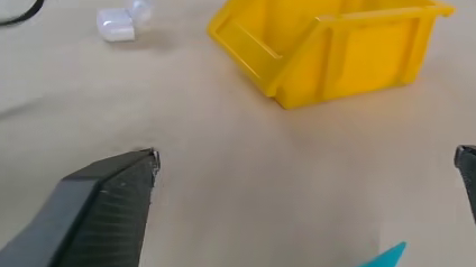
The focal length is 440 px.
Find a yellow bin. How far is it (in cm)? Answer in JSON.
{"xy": [318, 37], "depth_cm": 33.6}
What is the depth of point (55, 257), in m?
0.059
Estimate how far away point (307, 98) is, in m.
0.368
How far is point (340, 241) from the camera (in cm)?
25.3
